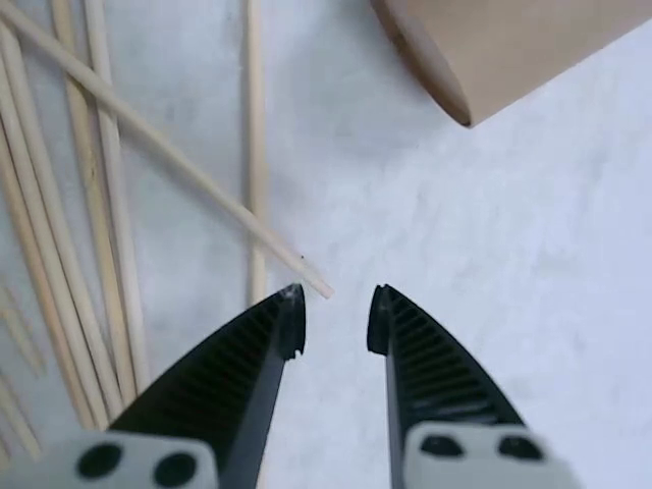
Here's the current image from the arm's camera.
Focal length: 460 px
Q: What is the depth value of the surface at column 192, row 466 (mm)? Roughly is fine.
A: 72
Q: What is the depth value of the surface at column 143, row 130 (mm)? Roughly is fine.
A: 164
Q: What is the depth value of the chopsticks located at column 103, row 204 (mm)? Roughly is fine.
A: 166
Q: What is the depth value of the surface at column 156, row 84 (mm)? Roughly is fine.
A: 161
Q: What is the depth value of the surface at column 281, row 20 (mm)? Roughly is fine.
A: 159
